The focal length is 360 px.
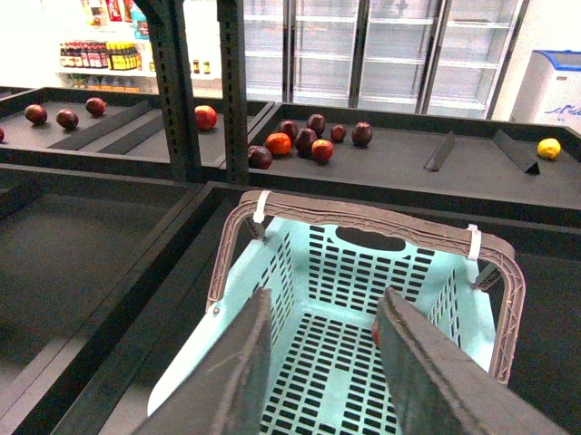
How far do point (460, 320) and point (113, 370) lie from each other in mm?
470

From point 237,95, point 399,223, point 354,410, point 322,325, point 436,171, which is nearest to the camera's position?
point 399,223

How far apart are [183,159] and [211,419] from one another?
927mm

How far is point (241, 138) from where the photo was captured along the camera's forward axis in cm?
87.2

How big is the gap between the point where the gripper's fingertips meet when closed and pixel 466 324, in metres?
0.361

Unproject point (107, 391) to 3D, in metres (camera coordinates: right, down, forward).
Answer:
(-0.248, 0.231, 0.485)

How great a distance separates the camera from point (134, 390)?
0.497m

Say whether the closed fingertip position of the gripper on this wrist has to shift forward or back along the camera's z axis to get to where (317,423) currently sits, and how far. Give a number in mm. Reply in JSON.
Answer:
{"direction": "forward", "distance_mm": 368}

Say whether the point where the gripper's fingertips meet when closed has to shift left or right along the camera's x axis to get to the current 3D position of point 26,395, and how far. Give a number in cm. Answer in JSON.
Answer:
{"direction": "left", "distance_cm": 31.9}

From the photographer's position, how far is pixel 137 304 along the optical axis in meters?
0.597

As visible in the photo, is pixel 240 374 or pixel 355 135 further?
pixel 355 135

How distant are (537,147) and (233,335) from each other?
159.0cm

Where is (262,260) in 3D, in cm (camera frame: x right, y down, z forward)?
(-3.7, 5.2, 48.3)

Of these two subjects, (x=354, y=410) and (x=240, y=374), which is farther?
(x=354, y=410)

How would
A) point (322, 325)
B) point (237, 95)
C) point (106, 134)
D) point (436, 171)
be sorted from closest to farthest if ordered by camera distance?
point (322, 325)
point (237, 95)
point (436, 171)
point (106, 134)

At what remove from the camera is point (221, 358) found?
2.84 inches

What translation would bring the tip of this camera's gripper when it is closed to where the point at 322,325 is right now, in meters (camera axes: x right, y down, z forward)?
(0.044, 0.153, 0.503)

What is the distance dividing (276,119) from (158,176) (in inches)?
25.79

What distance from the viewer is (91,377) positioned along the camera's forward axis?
497 millimetres

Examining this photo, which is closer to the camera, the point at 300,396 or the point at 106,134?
the point at 300,396

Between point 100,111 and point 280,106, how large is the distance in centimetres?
84.2

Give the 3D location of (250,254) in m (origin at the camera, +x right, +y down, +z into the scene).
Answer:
(-0.051, 0.041, 0.458)

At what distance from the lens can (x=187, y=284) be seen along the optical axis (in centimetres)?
66.9

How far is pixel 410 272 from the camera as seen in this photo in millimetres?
548

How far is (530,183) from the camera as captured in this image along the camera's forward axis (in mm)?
1121

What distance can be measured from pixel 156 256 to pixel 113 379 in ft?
0.714

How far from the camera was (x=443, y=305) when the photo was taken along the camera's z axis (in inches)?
19.62
